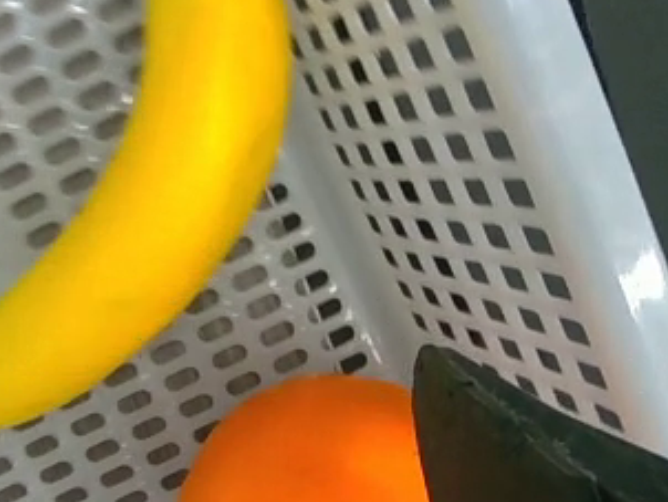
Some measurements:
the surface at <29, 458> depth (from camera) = 25 cm
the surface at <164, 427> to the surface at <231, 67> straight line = 12 cm
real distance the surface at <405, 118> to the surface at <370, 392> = 7 cm
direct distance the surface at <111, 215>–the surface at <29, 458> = 10 cm
